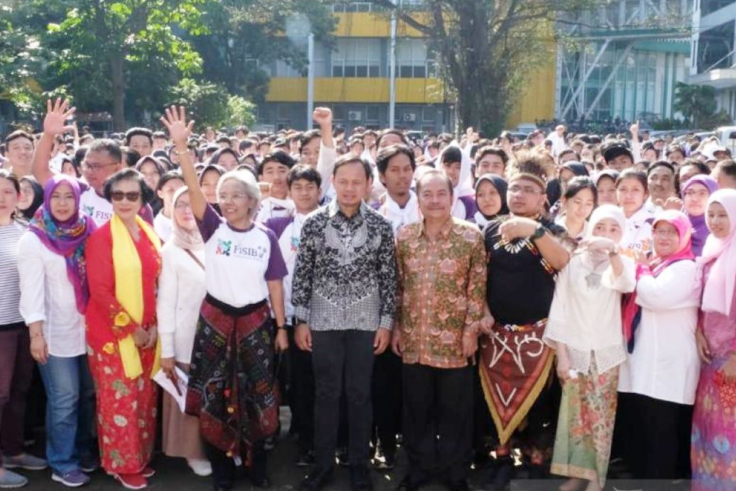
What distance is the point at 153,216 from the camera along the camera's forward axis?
5553 mm

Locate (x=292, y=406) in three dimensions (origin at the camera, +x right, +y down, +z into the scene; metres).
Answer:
(-0.45, 0.95, 4.85)

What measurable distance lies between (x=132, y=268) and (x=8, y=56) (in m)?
18.9

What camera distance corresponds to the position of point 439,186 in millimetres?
4068

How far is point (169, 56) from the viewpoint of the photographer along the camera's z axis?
25.1 m

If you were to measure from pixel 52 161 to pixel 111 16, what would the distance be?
14829 mm

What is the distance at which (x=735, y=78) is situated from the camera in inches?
1356

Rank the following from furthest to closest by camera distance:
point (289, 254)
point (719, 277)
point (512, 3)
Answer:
point (512, 3), point (289, 254), point (719, 277)

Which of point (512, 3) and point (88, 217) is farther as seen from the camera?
point (512, 3)

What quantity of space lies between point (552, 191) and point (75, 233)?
3519 millimetres

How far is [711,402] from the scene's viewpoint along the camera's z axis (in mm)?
3974

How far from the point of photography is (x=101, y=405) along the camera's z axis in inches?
169

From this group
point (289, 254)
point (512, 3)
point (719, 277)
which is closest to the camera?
point (719, 277)

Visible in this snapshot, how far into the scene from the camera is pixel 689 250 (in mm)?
4068

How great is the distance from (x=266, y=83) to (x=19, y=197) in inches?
1337

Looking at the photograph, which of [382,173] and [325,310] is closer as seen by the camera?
[325,310]

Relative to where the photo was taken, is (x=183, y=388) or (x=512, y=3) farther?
(x=512, y=3)

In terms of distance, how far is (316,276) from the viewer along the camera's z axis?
4208 millimetres

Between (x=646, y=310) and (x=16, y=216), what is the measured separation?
3.35m

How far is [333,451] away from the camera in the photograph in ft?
14.2

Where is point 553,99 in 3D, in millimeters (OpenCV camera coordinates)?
(9049, -7124, 40228)

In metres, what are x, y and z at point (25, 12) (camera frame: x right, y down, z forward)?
(-9.18, -6.24, 22.05)

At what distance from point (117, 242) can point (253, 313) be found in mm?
790
